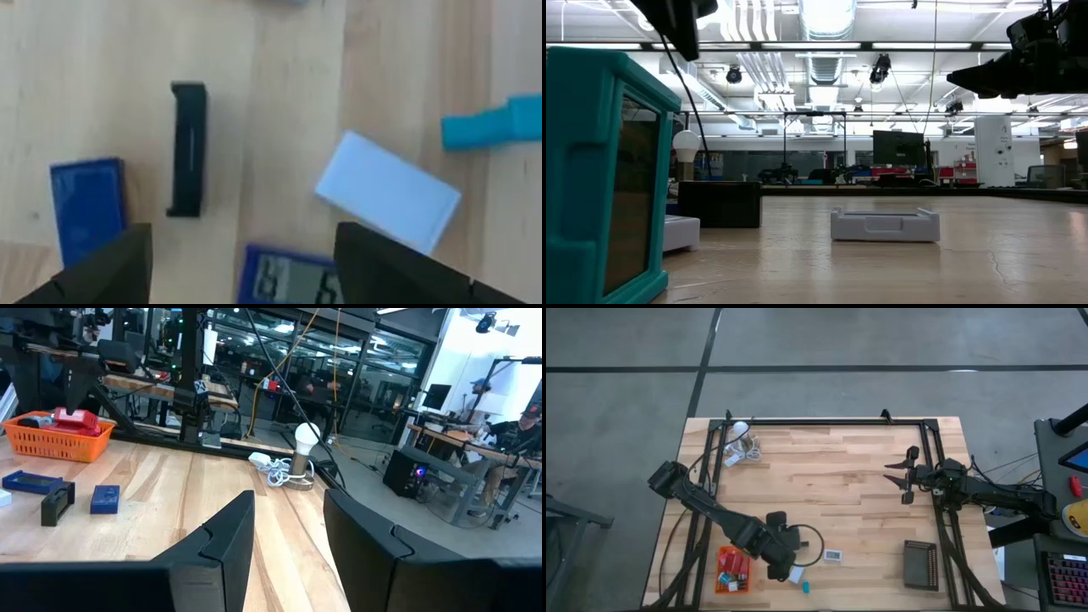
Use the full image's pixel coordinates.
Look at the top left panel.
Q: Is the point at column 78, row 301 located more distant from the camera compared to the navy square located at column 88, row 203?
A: No
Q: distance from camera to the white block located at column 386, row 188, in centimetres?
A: 22.4 centimetres
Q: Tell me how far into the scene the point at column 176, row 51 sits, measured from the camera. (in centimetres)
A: 23.0 centimetres
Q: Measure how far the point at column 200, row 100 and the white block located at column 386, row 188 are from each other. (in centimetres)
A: 9.5 centimetres
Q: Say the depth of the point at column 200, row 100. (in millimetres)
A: 201 millimetres
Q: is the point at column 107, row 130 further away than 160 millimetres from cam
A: Yes
